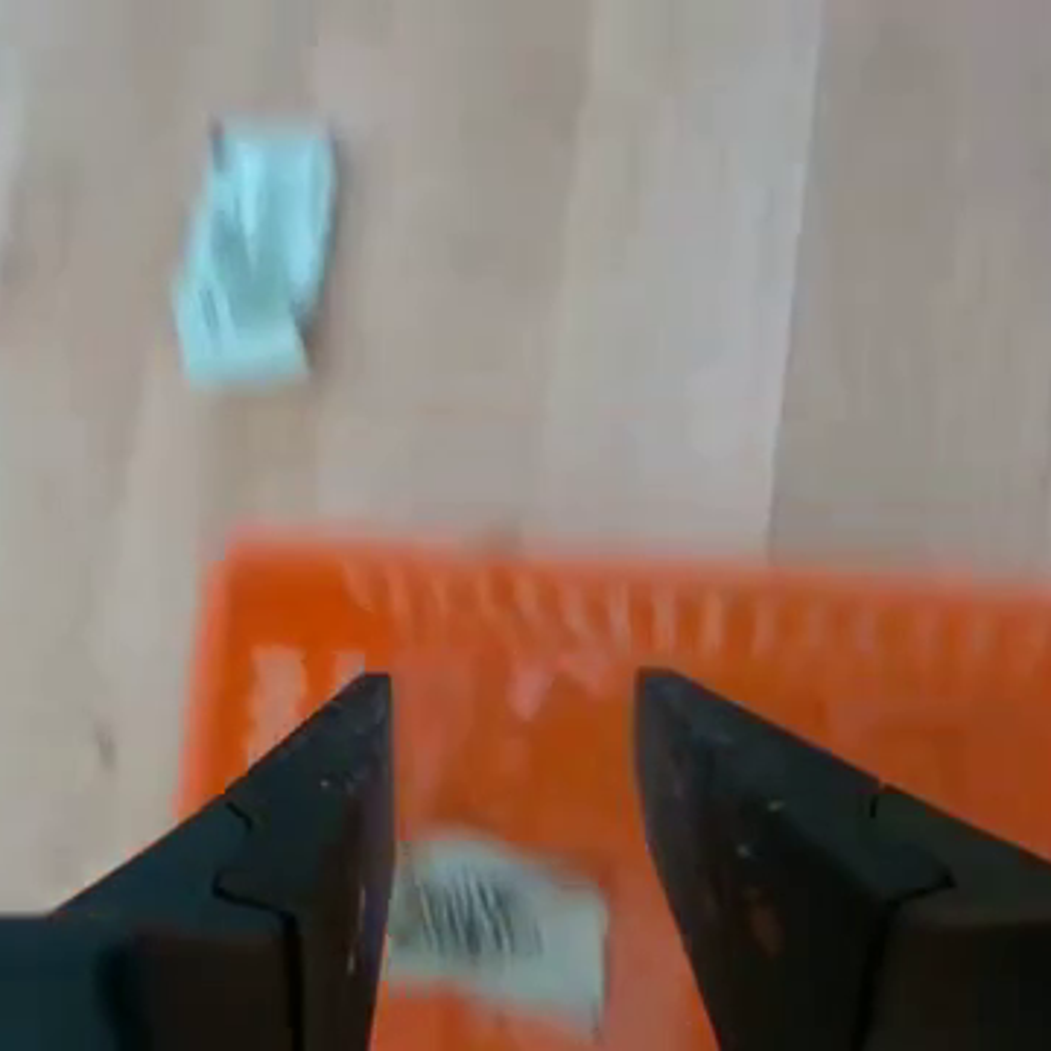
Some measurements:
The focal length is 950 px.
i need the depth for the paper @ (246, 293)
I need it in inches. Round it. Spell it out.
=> Eight inches.
